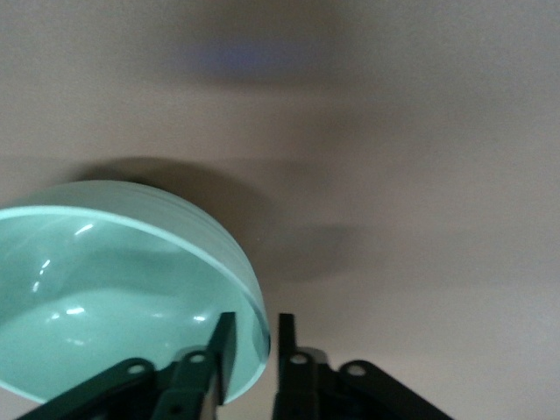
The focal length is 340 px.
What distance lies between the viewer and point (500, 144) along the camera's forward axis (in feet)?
0.485

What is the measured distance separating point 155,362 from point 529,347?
24.2cm

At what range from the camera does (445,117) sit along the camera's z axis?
0.142 metres

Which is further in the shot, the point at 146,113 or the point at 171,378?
the point at 146,113

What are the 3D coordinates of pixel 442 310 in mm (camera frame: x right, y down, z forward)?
(100, 63, 208)

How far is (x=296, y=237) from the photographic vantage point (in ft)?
0.583

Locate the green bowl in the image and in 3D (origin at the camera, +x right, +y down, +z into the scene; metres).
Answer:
[104,297], at (-0.092, 0.046, 0.178)

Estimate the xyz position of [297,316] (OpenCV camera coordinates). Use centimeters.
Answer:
(1.1, 6.7, 21.3)

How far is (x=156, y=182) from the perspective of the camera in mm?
161

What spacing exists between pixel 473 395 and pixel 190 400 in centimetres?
26.4

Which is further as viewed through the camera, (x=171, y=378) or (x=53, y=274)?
(x=53, y=274)

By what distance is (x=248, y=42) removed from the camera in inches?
5.00

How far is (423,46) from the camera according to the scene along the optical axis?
0.127m

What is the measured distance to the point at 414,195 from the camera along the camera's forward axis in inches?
6.42

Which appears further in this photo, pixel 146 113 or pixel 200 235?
pixel 146 113

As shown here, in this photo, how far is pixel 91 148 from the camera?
152 mm

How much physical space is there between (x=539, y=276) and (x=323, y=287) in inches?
4.86

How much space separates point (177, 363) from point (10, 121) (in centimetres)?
12.5
